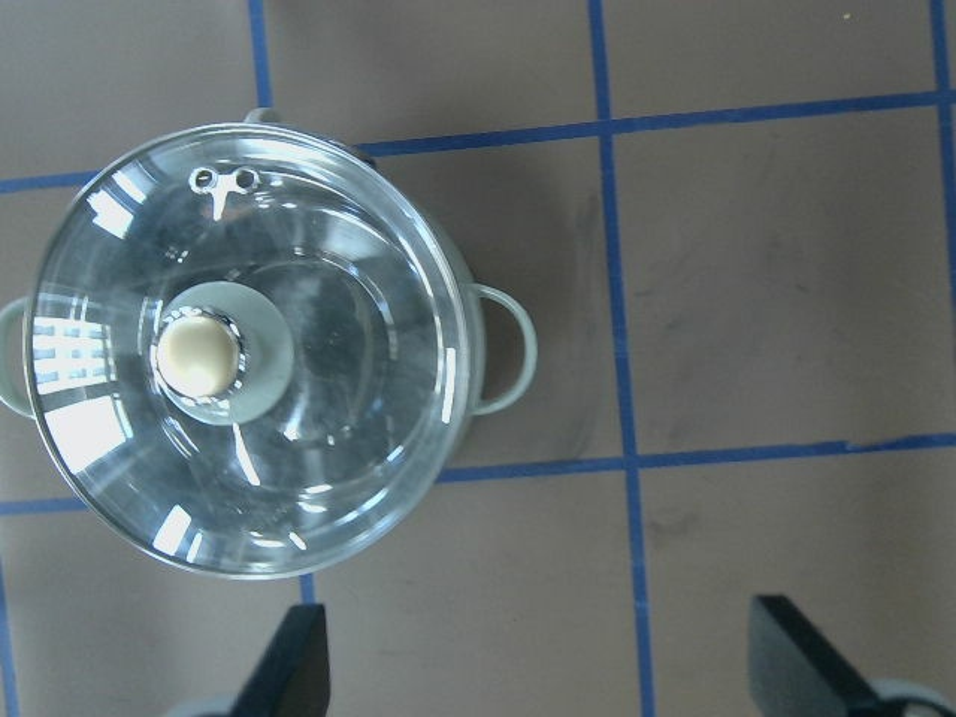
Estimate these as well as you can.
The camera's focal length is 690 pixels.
Operator: After a horizontal flip of this photo, the gripper would be on which side of the beige knob: left or right?
Robot: left
Operator: Suppose a toy car drives from the beige knob straight to the photo's left side. Does it have to cross the middle of the photo?
Robot: no
